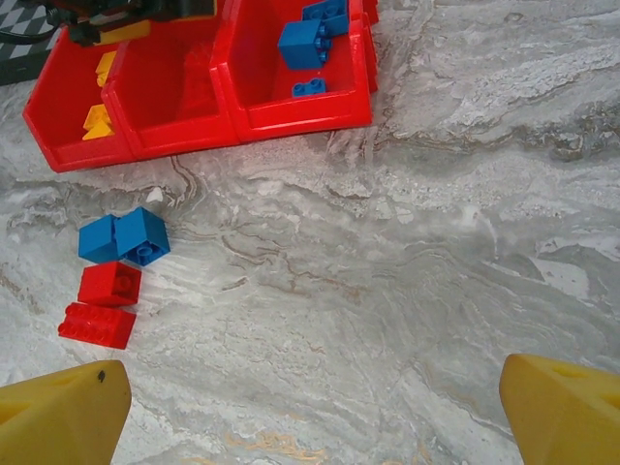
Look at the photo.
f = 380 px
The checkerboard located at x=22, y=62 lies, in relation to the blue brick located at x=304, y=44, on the left side of it in the image.
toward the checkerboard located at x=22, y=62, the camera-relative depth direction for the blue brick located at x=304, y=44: farther
